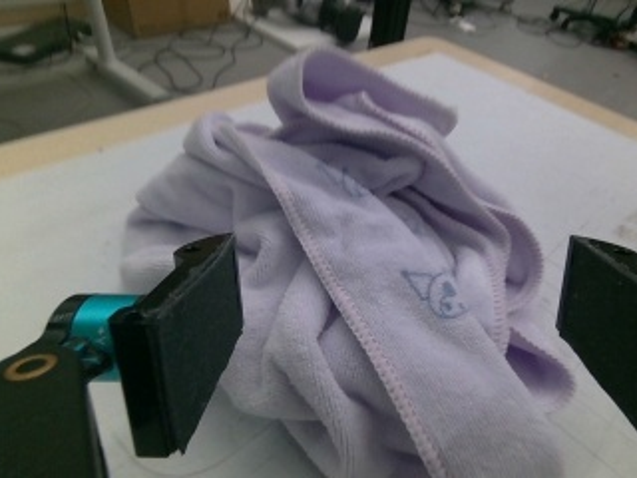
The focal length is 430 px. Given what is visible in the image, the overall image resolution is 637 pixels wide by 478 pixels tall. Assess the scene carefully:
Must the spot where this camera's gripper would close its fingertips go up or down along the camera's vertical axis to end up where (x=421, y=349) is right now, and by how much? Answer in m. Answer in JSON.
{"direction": "down", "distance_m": 0.029}

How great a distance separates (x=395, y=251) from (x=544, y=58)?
2.79 metres

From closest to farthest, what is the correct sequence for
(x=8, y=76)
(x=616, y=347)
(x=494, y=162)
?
(x=616, y=347) → (x=494, y=162) → (x=8, y=76)

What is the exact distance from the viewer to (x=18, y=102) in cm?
159.4

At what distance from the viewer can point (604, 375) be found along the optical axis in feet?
0.26

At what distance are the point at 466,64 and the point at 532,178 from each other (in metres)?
0.27

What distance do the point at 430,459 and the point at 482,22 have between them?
3.27 metres

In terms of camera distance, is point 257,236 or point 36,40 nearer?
point 257,236

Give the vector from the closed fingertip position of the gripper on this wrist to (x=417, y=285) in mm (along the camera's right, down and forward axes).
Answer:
(16, 10, 45)

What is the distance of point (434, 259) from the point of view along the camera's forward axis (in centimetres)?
17.0

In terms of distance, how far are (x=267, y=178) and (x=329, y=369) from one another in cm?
7.7

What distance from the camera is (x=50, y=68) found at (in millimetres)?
1802

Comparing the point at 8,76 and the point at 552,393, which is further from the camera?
the point at 8,76

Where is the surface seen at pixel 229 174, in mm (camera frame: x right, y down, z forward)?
(-39, -29, 198)

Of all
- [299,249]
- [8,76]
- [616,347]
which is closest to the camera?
[616,347]

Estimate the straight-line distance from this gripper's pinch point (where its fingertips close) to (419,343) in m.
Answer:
0.04

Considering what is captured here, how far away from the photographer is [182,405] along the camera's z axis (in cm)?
7.2

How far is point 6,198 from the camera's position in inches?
10.70

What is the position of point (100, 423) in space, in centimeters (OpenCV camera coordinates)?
(-8.5, 7.3, 17.8)

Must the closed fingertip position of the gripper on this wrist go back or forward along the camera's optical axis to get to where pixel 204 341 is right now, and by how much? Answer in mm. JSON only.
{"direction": "back", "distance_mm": 30}

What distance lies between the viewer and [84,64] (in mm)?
1854

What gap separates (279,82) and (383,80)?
0.04 m

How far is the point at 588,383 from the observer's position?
200 mm

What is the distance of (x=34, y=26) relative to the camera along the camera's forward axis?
6.548ft

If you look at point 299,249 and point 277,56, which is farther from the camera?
point 277,56

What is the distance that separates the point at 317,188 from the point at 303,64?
5.1 centimetres

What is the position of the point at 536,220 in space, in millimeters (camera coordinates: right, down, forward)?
(154, -13, 292)
